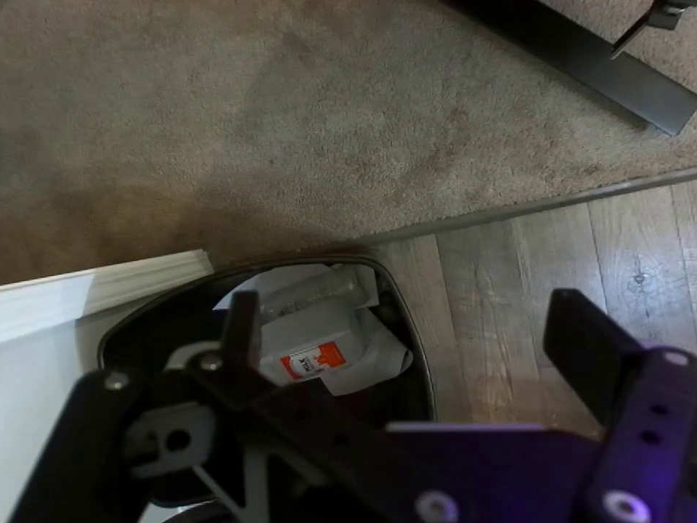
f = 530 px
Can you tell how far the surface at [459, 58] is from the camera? approx. 43.5 inches
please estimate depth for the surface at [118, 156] approx. 47.8 inches
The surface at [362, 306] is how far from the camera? approx. 39.7 inches
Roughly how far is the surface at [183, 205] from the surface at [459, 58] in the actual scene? approx. 26.7 inches
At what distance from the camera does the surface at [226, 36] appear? approx. 45.6 inches
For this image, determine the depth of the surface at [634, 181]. approx. 42.9 inches
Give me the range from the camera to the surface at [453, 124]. approx. 44.1 inches
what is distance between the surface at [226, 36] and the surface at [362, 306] approx. 26.3 inches
